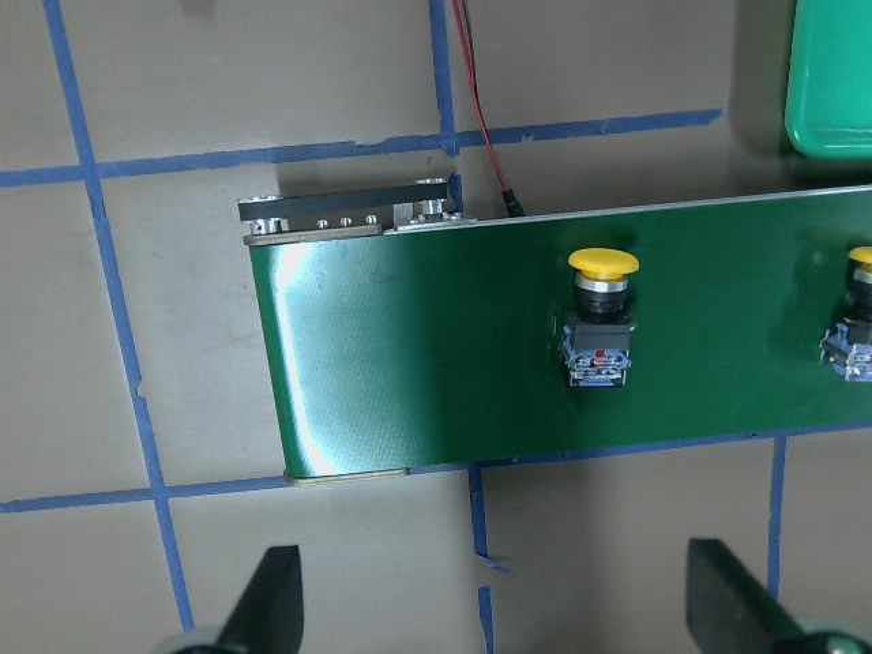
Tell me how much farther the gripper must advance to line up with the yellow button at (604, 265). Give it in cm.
20.4 centimetres

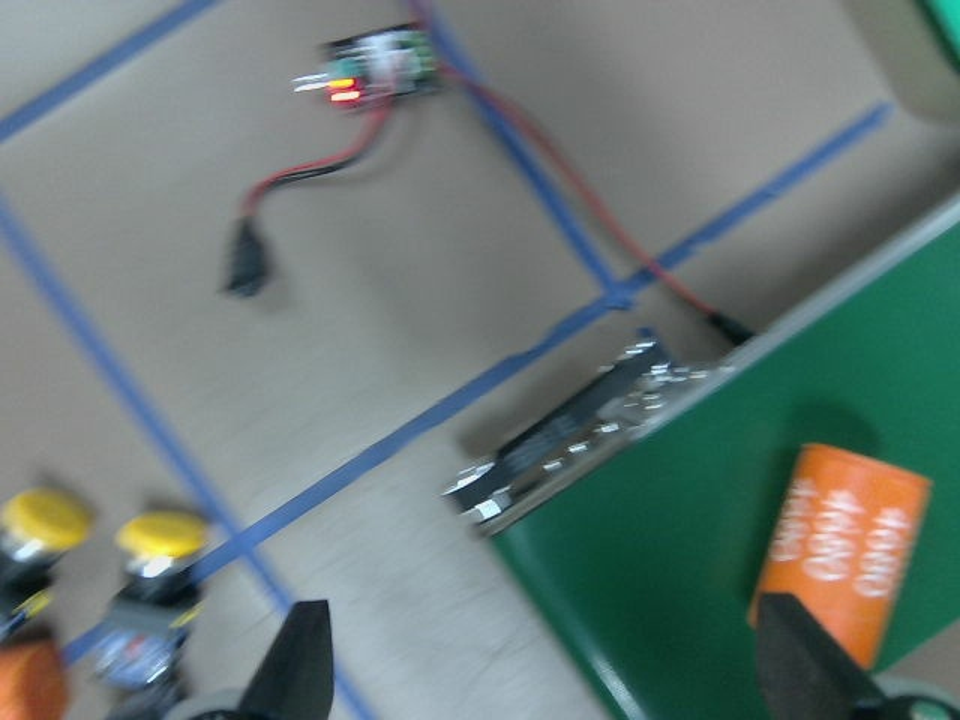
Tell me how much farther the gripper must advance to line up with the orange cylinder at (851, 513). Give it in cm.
12.8 centimetres

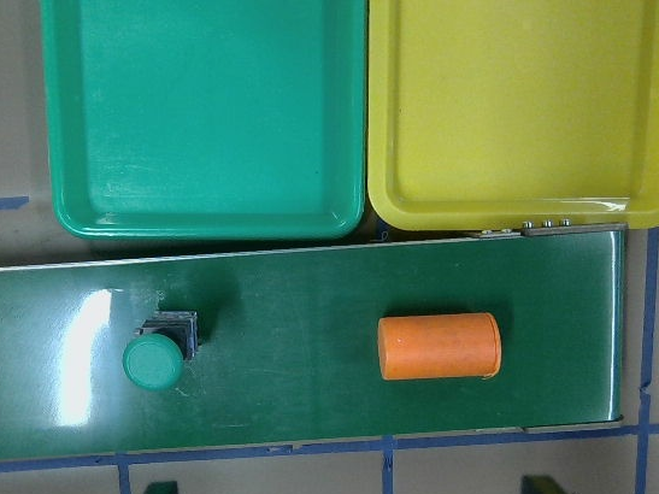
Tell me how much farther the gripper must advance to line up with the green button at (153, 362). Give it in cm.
19.6 centimetres

